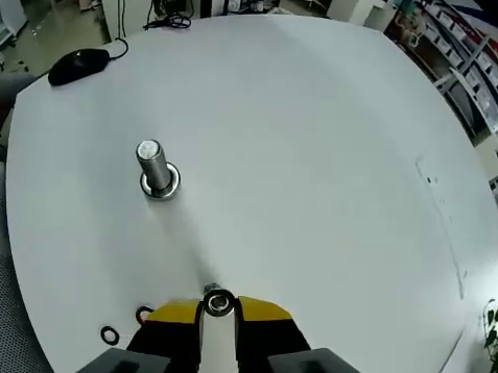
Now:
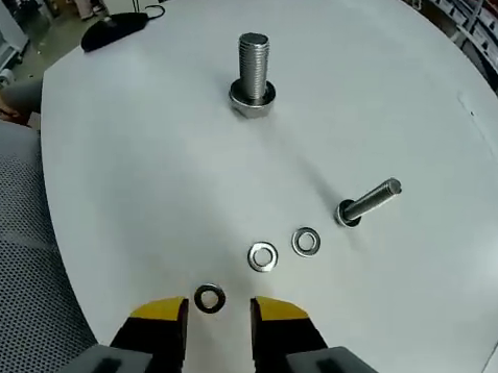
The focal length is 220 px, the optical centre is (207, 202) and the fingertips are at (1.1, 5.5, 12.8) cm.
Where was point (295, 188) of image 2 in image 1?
[182, 269]
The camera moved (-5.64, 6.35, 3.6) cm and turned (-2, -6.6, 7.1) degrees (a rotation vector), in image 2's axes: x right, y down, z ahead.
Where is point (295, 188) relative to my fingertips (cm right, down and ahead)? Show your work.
Match in image 1: (182, 269)
Lens distortion: small
With the camera's turn undone = (182, 269) rotated by (2, 6.6, -7.1) degrees = (215, 261)
Parallax in x = 215 - 295 = -80 px
Pixels from centre = 215 - 207 = 8 px
Depth = (focal length · move right - pixels from centre · move ahead) / parallax = (220 · (-5.64) - 8 · 3.6) / (-80) = (-1240.8 - 28.8) / (-80) = -1269.6 / (-80) = 15.9 cm
Right of the camera ≈ 6.8 cm
Down from the camera ≈ -1.1 cm
Offset = (right, down, depth) - fingertips = (6.8, -1.1, 15.9) - (1.1, 5.5, 12.8) = (5.7, -6.6, 3.1) cm
Would closing now pinch that exact spot? no
